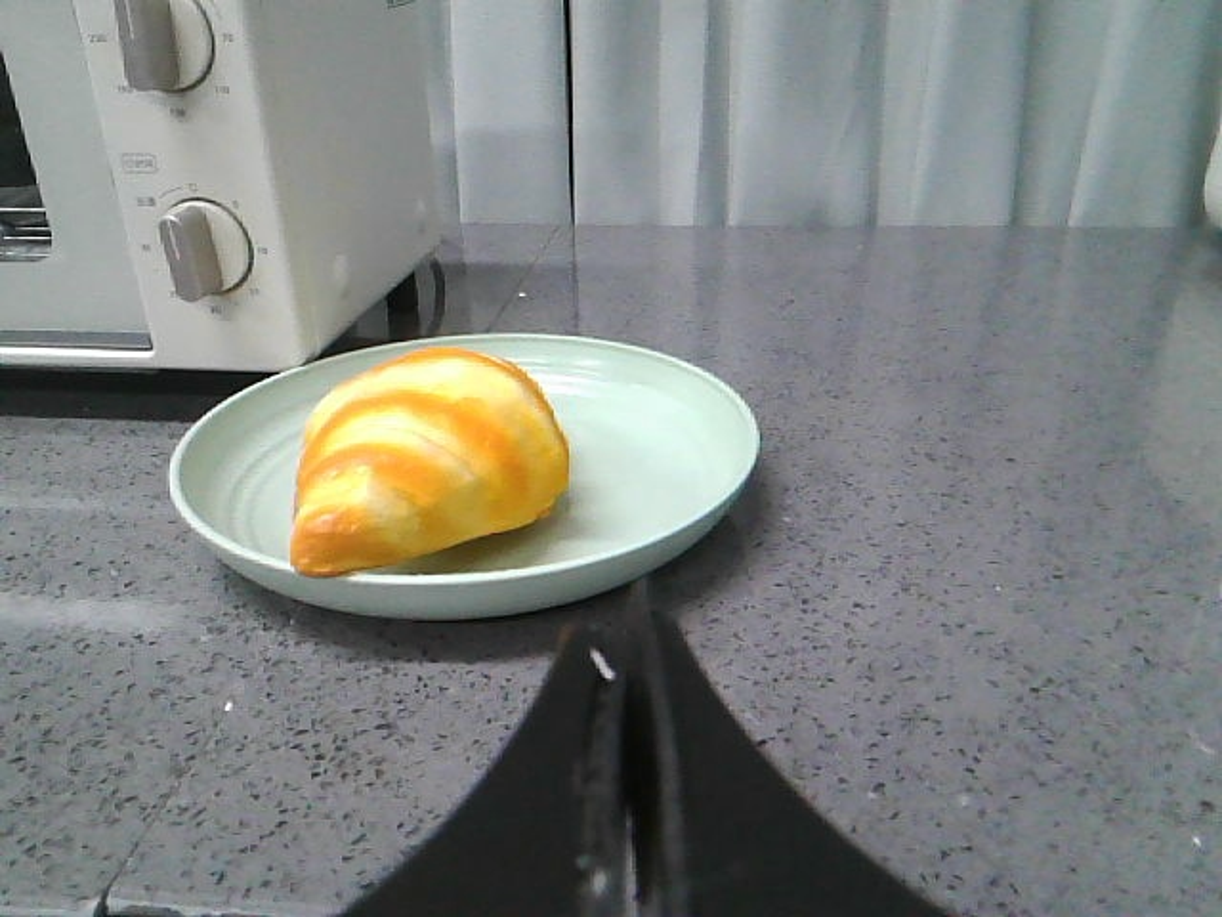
Planning a pinch grasp on the bread: how wide is it?
Answer: 8.0 centimeters
Work out how far the bread at (430, 461) is from the pale green plate at (673, 447).
Answer: 12.7 centimeters
